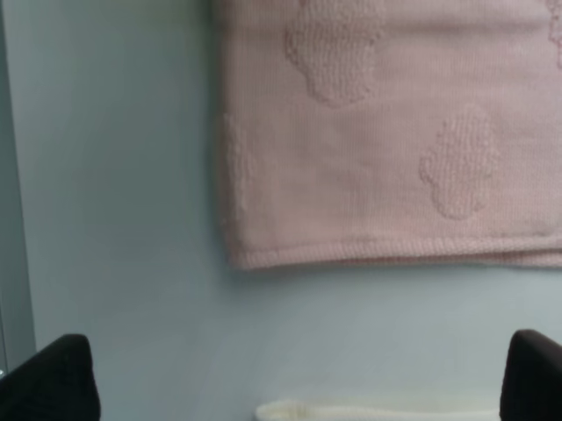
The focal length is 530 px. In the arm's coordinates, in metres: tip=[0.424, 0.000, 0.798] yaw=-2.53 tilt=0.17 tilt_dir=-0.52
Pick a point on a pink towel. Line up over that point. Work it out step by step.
Pink towel: pixel (392, 126)
Where the gripper would land: (305, 257)
Error right in the image ~ 0.030 m
Error up in the image ~ 0.043 m
Image right, in the arm's axes = (cos(yaw), sin(yaw)) = (cos(-2.53), sin(-2.53)) = (-0.819, -0.574)
Image up, in the arm's axes = (-sin(yaw), cos(yaw)) = (0.574, -0.819)
Move = error right * image right + error up * image up = 0.030 * (-0.819, -0.574) + 0.043 * (0.574, -0.819) = (0.000, -0.052) m
Target = tip + move = (0.424, 0.000) + (0.000, -0.052) = (0.424, -0.052) m
Distance to move = sqrt(0.000**2 + (-0.052)**2) = 0.052 m
Lined up before moving (within 0.02 m)? 0.052 >= 0.02, so no
